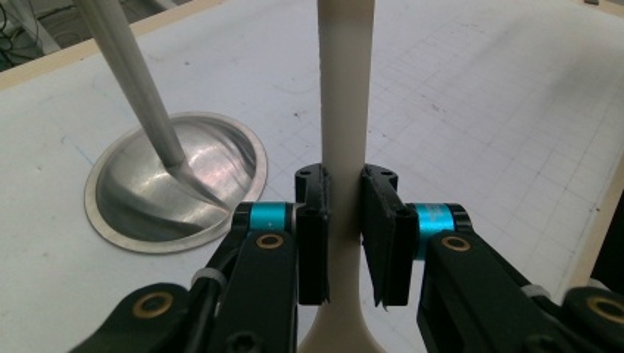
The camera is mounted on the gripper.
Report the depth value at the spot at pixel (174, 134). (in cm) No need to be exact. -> Maybe 24 centimeters.
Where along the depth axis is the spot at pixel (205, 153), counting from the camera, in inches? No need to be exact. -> Roughly 11 inches from the viewpoint.
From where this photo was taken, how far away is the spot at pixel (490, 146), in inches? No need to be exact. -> That's 12 inches.
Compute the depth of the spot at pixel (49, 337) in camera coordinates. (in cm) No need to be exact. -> I'd say 19 centimeters.
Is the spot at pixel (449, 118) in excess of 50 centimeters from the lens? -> No.
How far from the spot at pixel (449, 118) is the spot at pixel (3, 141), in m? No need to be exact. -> It's about 0.42 meters.
